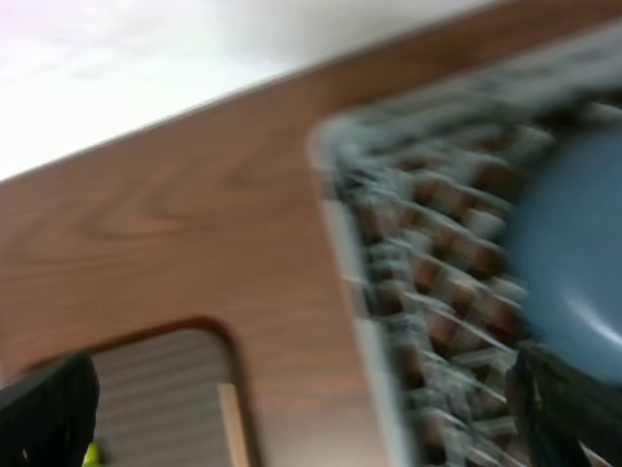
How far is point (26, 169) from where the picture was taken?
0.545 m

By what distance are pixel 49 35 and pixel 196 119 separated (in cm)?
17.6

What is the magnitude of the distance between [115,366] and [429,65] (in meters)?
0.474

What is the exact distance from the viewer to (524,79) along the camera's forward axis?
13.66 inches

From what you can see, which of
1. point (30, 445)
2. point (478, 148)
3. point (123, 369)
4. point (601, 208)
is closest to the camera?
point (30, 445)

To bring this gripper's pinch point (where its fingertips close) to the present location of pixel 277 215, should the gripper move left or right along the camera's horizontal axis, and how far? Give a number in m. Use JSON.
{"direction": "left", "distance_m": 0.032}

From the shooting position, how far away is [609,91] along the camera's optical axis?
387mm

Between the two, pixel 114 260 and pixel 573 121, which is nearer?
pixel 573 121

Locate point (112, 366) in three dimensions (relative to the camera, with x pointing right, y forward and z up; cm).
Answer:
(-22.1, 45.8, -14.8)

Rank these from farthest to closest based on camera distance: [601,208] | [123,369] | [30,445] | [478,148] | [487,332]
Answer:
[123,369]
[478,148]
[487,332]
[601,208]
[30,445]

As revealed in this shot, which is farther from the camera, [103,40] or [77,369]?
[103,40]

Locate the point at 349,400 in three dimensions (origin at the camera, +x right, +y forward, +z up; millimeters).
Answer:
(36, 402, -159)

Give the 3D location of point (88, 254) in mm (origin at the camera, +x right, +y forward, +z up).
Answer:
(-269, 498, -26)

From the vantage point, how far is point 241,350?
0.433 m

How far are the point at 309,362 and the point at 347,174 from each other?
0.191 m

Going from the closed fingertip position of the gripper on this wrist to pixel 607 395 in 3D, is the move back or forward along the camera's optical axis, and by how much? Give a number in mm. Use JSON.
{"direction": "back", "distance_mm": 25}

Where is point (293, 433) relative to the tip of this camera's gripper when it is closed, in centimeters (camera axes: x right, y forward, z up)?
(-1.3, 31.1, -15.9)

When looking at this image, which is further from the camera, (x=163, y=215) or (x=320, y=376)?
(x=163, y=215)

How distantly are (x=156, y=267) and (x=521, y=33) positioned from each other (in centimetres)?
46.7

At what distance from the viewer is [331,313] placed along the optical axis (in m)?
0.422

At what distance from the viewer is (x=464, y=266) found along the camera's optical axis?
392 millimetres

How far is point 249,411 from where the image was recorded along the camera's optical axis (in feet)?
1.374

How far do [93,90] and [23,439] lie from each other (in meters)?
0.444

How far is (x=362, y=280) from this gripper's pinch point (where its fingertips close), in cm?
23.8

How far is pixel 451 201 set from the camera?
1.328ft

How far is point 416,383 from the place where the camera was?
0.380 metres

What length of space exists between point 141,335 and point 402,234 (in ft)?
0.993
